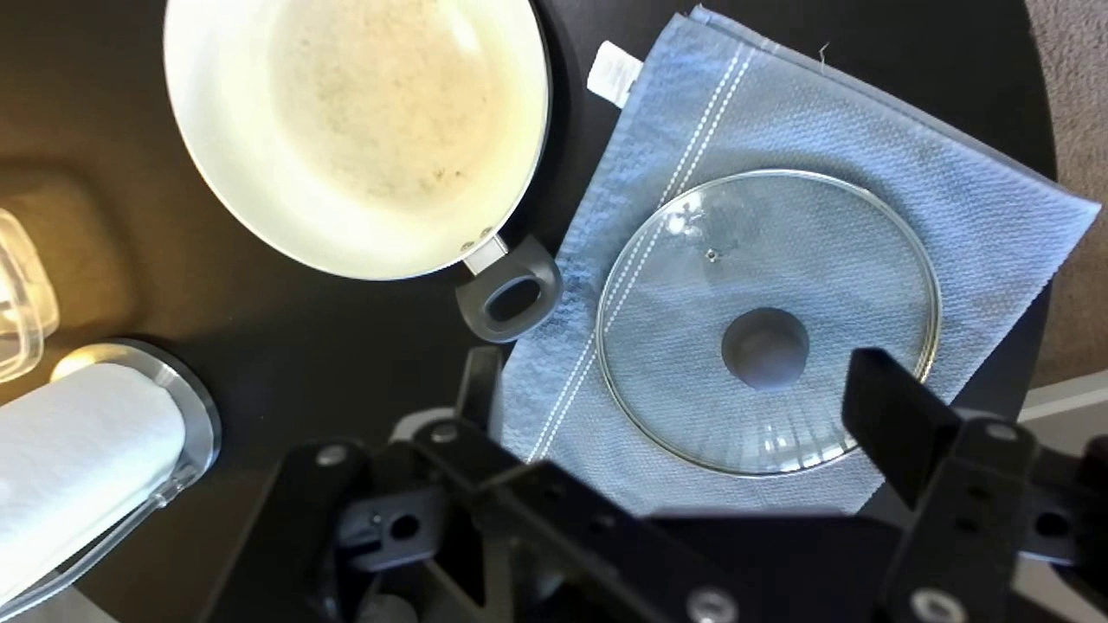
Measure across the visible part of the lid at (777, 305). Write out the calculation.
Physical size ≈ 26.3 cm
Endpoints: (647, 435), (883, 202)
Size in the image = √((883 - 647)² + (435 - 202)²) = 332 px
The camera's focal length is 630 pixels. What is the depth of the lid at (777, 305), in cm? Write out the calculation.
Distance from the camera = focal length × physical size / size in the image = 630 × 26.3 / 332 = 49.9 cm
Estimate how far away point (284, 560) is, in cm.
8.5
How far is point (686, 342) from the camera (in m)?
0.524
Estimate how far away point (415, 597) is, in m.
0.667
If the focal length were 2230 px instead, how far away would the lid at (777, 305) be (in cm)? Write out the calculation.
Distance from the camera = focal length × physical size / size in the image = 2230 × 26.3 / 332 = 176.7 cm
